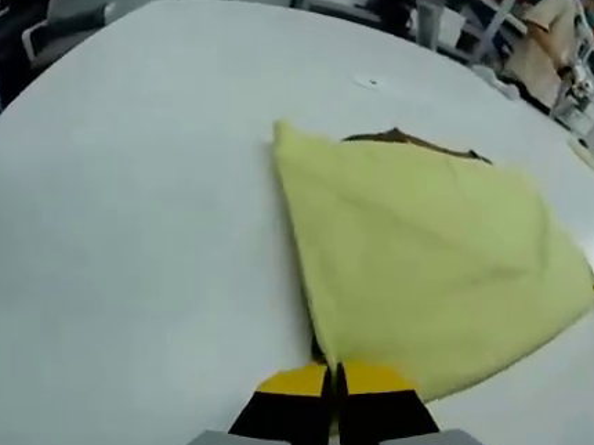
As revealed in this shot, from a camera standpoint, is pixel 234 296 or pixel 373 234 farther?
pixel 373 234

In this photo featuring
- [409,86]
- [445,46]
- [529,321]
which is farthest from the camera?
[445,46]

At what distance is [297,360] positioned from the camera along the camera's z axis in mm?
123

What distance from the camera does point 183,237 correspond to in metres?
0.15

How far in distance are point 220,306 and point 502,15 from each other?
2738 mm

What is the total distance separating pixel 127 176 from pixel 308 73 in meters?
0.27

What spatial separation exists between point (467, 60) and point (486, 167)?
2.43m

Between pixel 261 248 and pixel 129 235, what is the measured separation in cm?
7.7

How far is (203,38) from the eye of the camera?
378 millimetres

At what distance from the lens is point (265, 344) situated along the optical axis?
12.5 centimetres

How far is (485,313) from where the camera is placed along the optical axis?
0.14m

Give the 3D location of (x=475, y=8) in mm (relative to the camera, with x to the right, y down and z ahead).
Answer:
(1674, -2177, 1922)

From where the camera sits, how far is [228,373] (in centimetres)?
11.3

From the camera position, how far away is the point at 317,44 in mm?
461

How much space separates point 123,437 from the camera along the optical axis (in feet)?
0.27

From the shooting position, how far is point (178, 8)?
20.84 inches

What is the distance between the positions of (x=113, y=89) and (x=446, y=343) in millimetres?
355

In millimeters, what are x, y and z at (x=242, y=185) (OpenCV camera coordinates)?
(-36, -24, 187)

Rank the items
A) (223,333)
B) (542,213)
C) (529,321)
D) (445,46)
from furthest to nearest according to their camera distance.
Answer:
1. (445,46)
2. (542,213)
3. (529,321)
4. (223,333)

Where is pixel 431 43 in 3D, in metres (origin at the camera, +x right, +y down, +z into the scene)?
(0.687, -0.978, 1.241)

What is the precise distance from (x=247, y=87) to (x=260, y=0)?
2.30 metres

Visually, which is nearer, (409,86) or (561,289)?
(561,289)

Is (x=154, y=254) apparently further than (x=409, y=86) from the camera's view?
No
